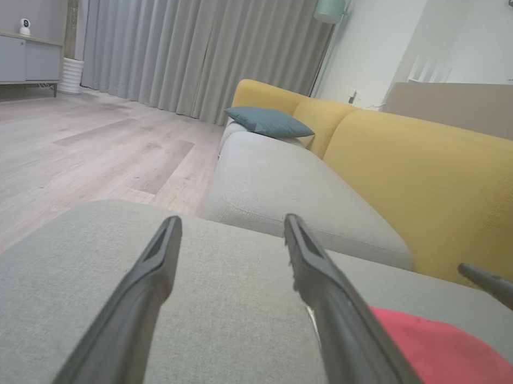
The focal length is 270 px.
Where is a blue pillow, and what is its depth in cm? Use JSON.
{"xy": [269, 122], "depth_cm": 168.8}
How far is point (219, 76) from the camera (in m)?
3.488
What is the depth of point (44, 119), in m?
1.880
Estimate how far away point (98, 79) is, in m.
3.526
